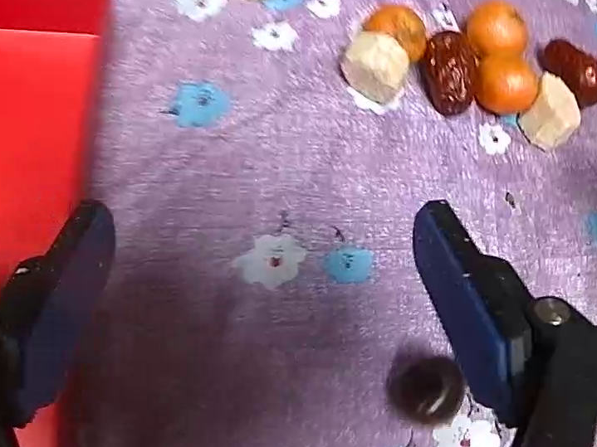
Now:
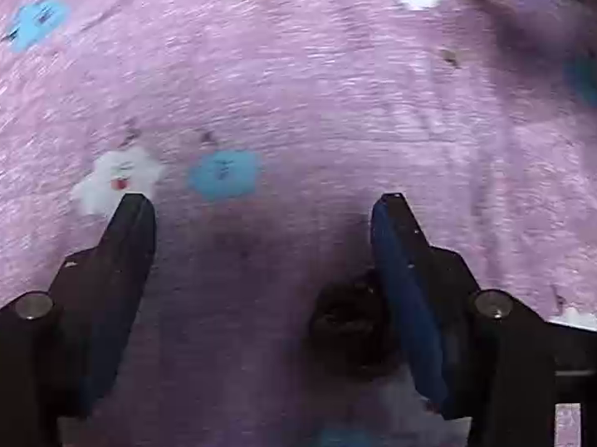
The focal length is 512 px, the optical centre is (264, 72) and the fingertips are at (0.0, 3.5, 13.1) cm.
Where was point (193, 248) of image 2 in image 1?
[320, 316]
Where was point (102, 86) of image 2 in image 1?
[258, 176]
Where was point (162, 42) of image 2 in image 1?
[307, 148]
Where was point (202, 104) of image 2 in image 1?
[336, 207]
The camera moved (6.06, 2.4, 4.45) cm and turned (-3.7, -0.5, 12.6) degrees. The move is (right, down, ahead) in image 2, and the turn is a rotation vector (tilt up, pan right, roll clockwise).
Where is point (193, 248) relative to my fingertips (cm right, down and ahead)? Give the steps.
Same point in image 1: (320, 316)
Lens distortion: too large to triangulate
Depth by eye ≈ 13.3 cm
Right of the camera ≈ -1.9 cm
Down from the camera ≈ 4.8 cm
From the fingertips = (right, down, depth) - fingertips = (-1.9, 4.8, 13.3) - (0.0, 3.5, 13.1) = (-1.9, 1.3, 0.2) cm
Between the fingers? maybe
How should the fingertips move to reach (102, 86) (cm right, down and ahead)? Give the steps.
Same point in image 1: (258, 176)
Lens distortion: small
With the camera's turn undone = (258, 176) rotated by (3.7, 0.5, -12.6) degrees = (281, 141)
Shift in x = 281 - 102 = 179 px
Pixels from centre = 281 - 264 = 17 px
Depth = (focal length * move right - pixels from centre * move ahead) / shift = (512 * 6.06 - 17 * 4.45) / 179 = (3102.72 - 75.65) / 179 = 3027.07 / 179 = 16.9 cm
Right of the camera ≈ -5.5 cm
Down from the camera ≈ 0.5 cm
From the fingertips = (right, down, depth) - fingertips = (-5.5, 0.5, 16.9) - (0.0, 3.5, 13.1) = (-5.5, -3.0, 3.8) cm
Between the fingers? no
